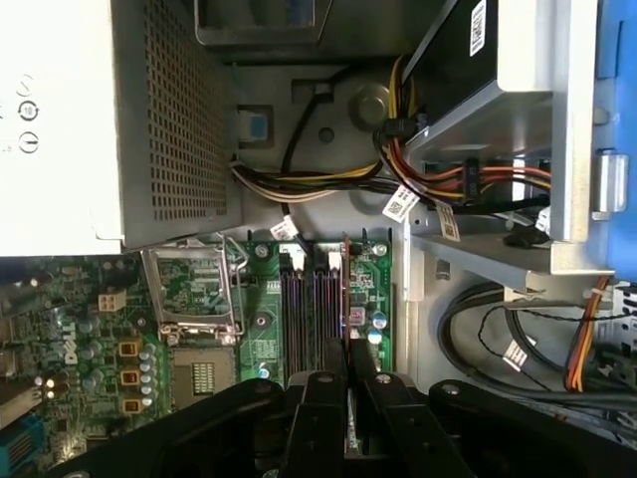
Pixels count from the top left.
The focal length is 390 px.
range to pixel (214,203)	18.3 centimetres
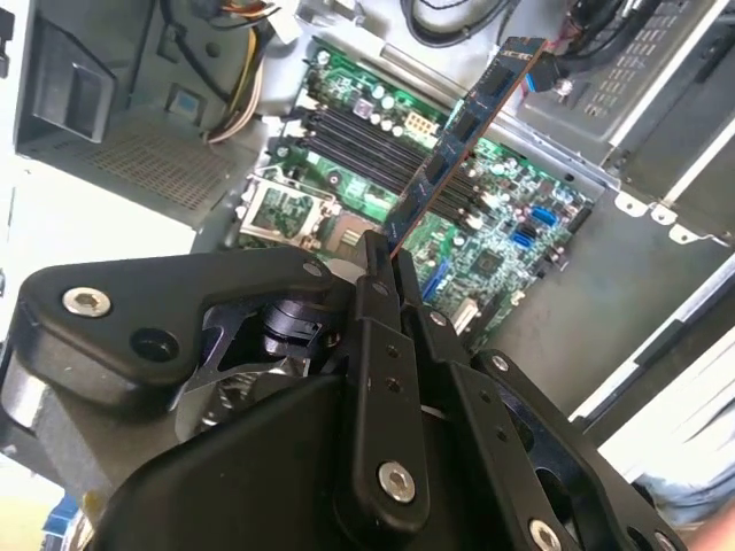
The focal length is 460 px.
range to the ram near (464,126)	14.9 centimetres
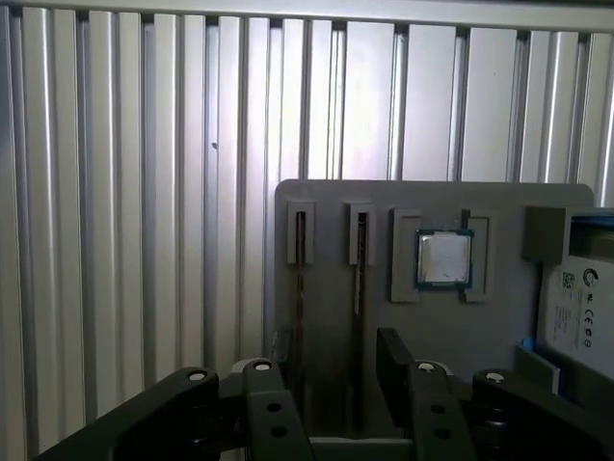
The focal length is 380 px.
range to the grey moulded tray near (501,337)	24.9 centimetres
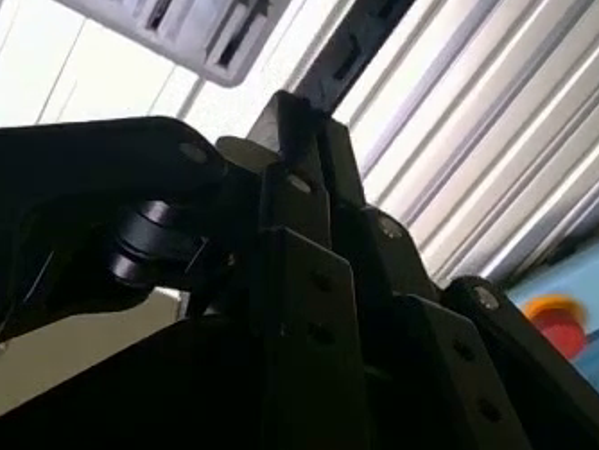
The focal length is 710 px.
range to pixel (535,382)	10.3 centimetres
